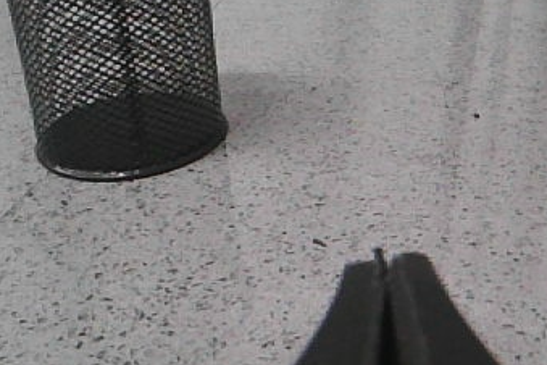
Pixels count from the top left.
- What about the bucket @ (112, 39), within 16 centimetres of the jaw tips? (yes/no)
- no
